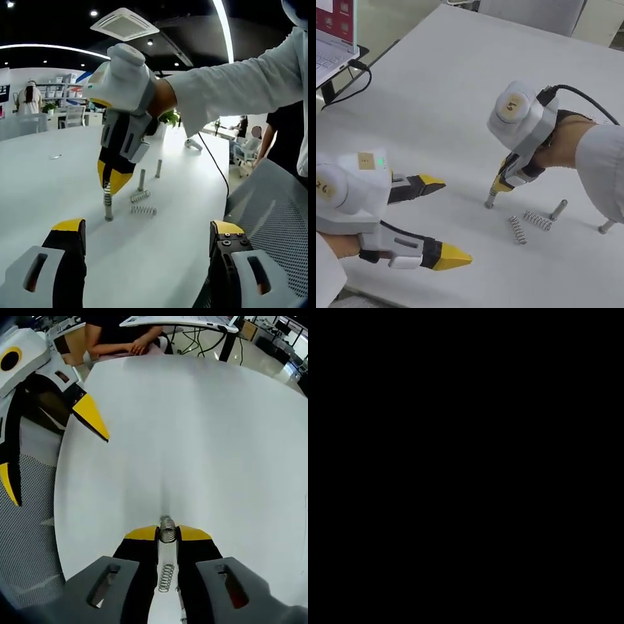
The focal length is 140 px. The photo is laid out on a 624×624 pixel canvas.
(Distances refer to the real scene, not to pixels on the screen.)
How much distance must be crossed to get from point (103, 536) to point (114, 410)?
227mm

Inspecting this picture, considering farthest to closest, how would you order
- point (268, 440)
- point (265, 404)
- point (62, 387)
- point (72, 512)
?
point (265, 404)
point (268, 440)
point (72, 512)
point (62, 387)

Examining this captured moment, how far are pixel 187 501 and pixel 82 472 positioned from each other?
0.177 meters

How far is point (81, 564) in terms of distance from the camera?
0.549ft

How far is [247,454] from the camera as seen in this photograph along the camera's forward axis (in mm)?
209

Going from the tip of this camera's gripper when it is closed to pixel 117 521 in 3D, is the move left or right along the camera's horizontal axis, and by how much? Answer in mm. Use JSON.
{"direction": "left", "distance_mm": 68}

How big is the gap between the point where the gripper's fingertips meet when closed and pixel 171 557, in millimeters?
83

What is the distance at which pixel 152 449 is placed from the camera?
21.7cm

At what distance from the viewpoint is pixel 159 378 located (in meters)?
0.265

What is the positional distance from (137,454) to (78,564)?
222 millimetres

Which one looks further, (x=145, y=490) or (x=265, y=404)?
(x=265, y=404)

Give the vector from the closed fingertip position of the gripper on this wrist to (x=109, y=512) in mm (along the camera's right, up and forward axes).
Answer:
(-80, -4, 66)

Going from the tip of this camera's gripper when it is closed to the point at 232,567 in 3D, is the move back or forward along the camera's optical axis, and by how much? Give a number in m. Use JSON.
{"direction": "back", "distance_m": 0.081}

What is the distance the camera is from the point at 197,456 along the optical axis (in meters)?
0.211

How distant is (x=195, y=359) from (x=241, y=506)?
0.404 meters

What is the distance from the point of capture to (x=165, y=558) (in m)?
0.170

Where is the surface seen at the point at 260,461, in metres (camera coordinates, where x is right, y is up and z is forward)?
(0.206, 0.016, 0.204)

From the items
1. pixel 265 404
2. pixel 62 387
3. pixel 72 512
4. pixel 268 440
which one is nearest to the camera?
pixel 62 387

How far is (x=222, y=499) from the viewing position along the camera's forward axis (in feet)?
0.625

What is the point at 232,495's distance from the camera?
0.626 ft

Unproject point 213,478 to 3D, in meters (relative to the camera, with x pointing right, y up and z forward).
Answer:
(0.093, -0.014, 0.200)

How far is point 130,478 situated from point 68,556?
0.188 meters

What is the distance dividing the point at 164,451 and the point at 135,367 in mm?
259

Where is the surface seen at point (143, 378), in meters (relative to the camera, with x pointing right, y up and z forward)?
(-0.028, 0.213, 0.267)

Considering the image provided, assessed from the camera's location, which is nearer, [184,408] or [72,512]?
[72,512]

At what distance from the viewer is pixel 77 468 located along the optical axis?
213 mm

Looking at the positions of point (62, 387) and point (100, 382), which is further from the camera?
point (100, 382)
